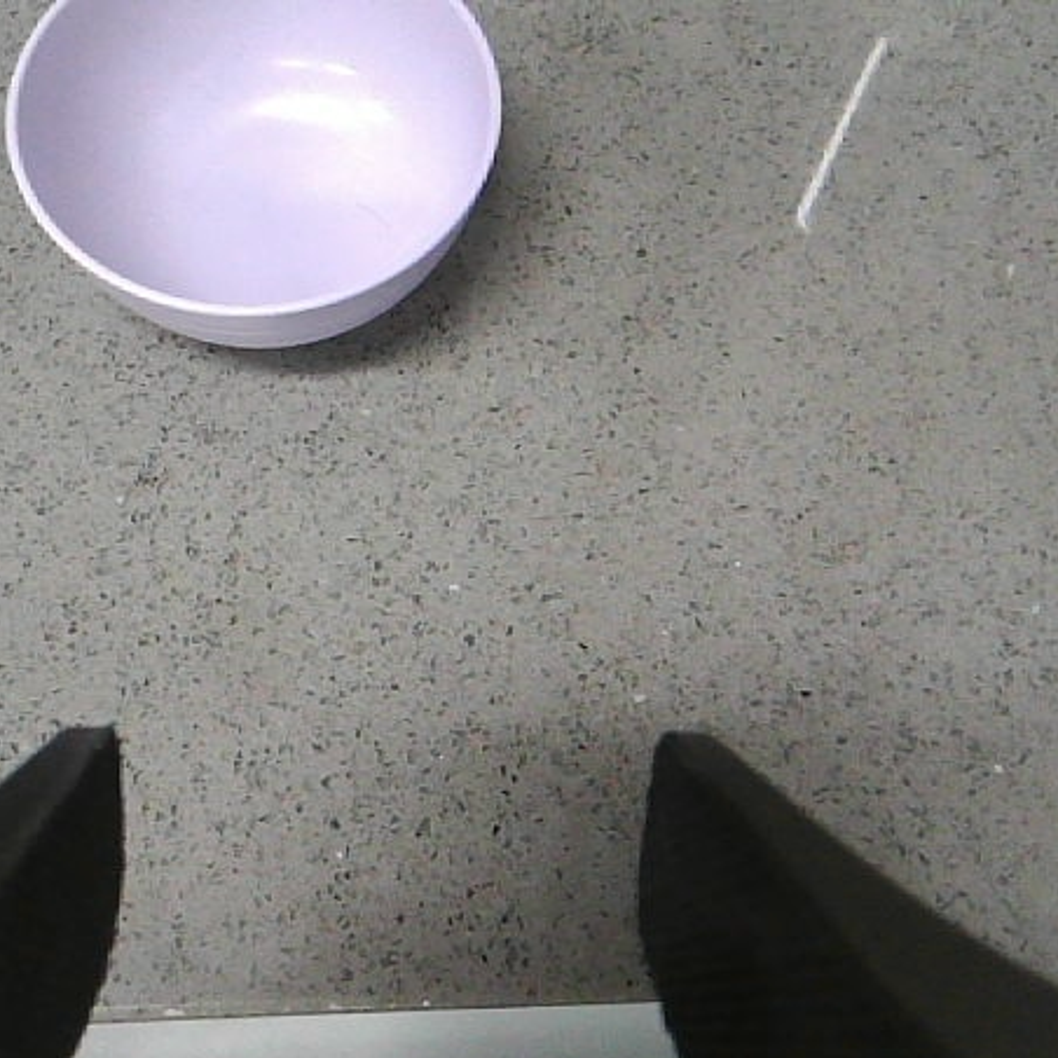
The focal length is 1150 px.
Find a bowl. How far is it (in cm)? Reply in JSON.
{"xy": [256, 153], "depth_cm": 36.3}
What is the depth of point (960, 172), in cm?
37.6
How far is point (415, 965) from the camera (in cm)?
28.9
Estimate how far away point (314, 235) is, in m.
0.355
